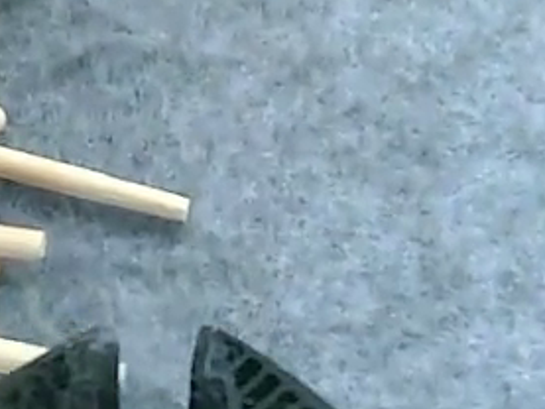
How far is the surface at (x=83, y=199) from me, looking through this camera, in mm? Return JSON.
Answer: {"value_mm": 164}
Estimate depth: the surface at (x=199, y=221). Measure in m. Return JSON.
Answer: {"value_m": 0.165}
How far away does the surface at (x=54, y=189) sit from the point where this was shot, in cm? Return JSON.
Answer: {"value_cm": 16.3}
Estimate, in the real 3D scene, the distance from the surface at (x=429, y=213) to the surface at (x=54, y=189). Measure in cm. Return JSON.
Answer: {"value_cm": 7.0}
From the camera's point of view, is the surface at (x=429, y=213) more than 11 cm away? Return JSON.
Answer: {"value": true}
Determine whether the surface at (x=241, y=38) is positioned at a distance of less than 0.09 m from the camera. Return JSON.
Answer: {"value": false}
